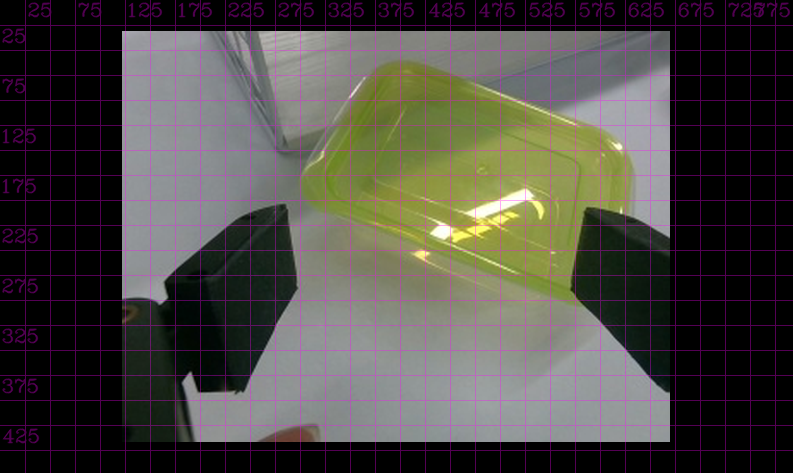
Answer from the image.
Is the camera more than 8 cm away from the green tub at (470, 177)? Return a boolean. True
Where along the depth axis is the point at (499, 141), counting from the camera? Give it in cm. Measured from the camera, the point at (499, 141) is 19.9 cm away.
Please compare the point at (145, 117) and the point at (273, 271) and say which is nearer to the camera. Measured from the camera, the closer of the point at (145, 117) and the point at (273, 271) is the point at (273, 271).
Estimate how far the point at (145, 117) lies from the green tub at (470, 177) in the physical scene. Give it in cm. The green tub at (470, 177) and the point at (145, 117) are 20.5 cm apart.
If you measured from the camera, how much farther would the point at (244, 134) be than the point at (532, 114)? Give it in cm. Depth-wise, the point at (244, 134) exceeds the point at (532, 114) by 3.1 cm.
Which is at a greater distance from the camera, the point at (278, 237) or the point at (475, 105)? In terms of distance to the camera, between the point at (278, 237) and the point at (475, 105) the larger belongs to the point at (475, 105).
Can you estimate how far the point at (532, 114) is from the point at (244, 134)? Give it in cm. A straight line from the point at (244, 134) to the point at (532, 114) would be 17.6 cm long.
